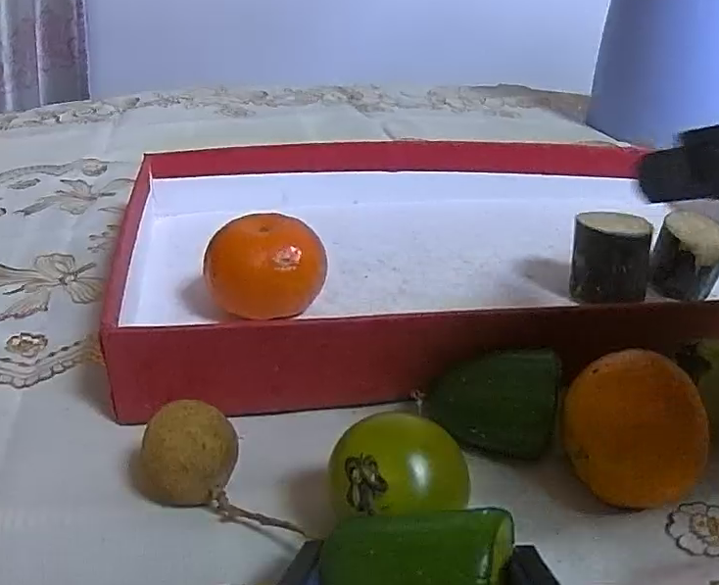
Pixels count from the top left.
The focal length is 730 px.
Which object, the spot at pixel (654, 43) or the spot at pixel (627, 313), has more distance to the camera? The spot at pixel (654, 43)
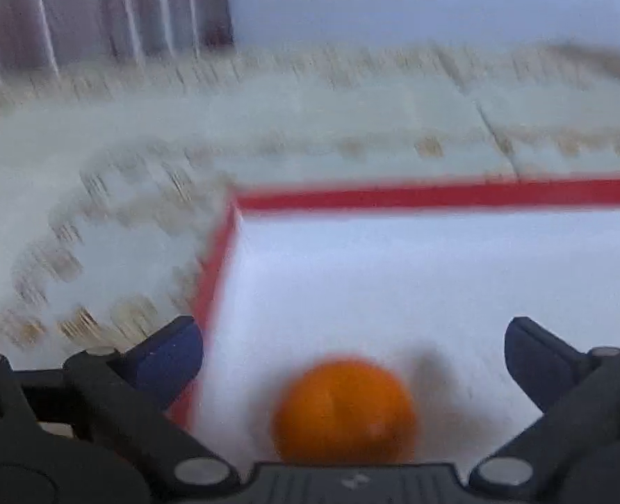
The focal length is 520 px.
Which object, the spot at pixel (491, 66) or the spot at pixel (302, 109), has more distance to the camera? The spot at pixel (491, 66)
